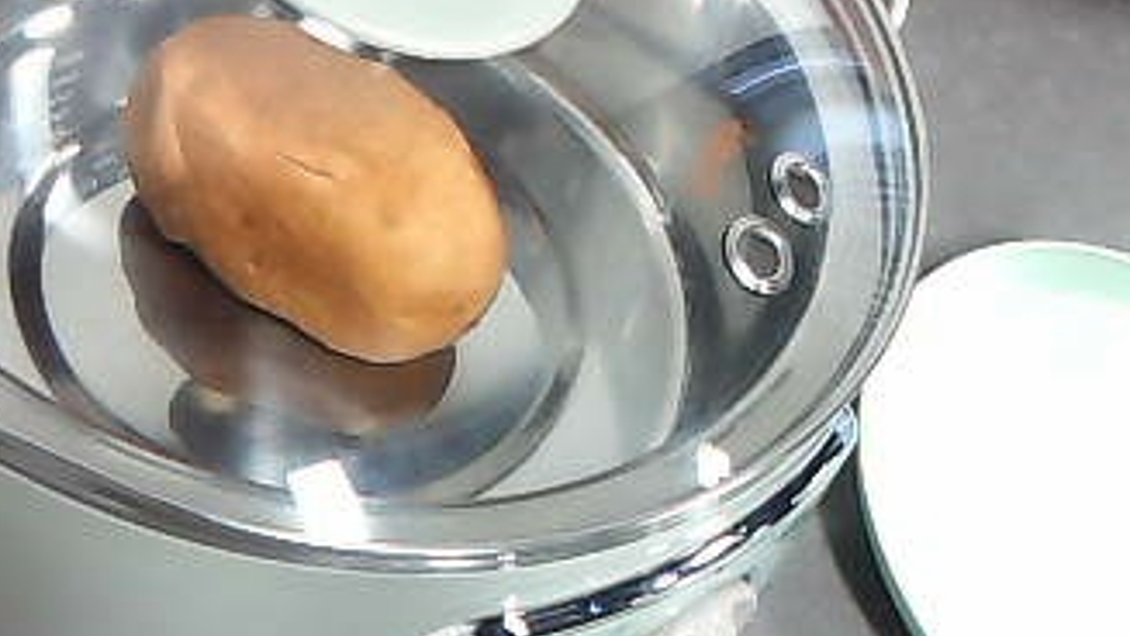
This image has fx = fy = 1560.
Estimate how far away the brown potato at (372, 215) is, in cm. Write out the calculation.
True size ≈ 9.0 cm
Opposite edges: (138, 82), (499, 287)
Size in the image = √((499 - 138)² + (287 - 82)²) = 415 px
Depth = focal length × true size / size in the image = 1560 × 9.0 / 415 = 33.8 cm
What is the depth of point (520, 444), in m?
0.40
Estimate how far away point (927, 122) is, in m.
0.59
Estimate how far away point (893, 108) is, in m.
0.37
